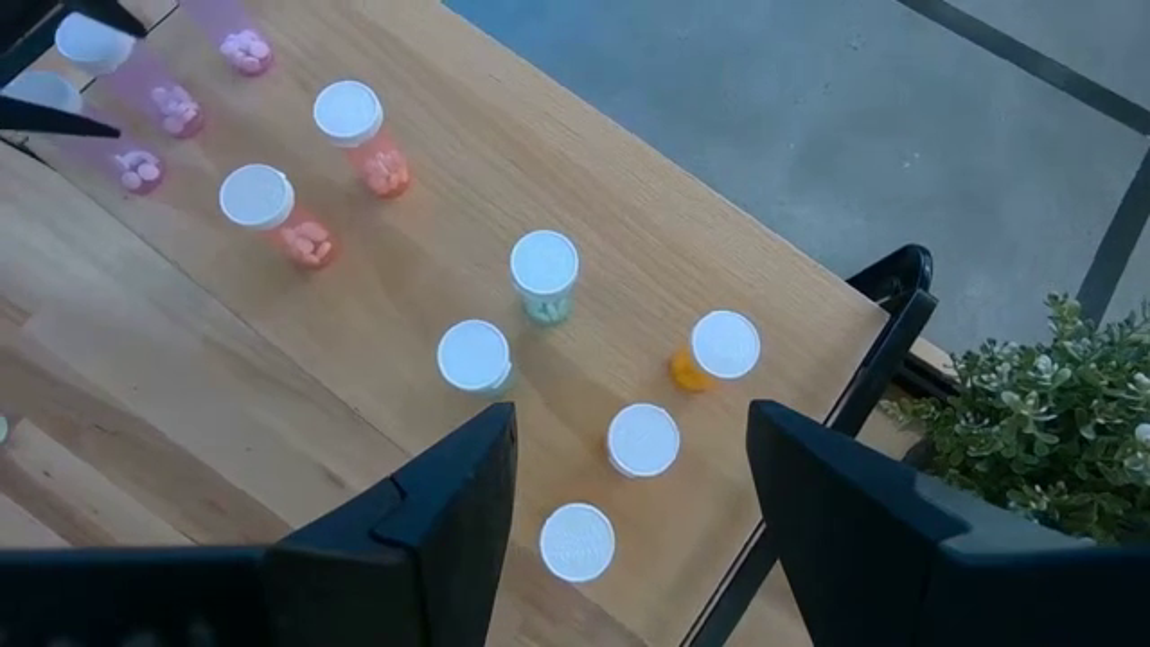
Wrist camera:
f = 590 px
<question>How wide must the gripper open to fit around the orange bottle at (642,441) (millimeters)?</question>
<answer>27 mm</answer>
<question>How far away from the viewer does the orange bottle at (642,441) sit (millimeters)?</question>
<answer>213 mm</answer>
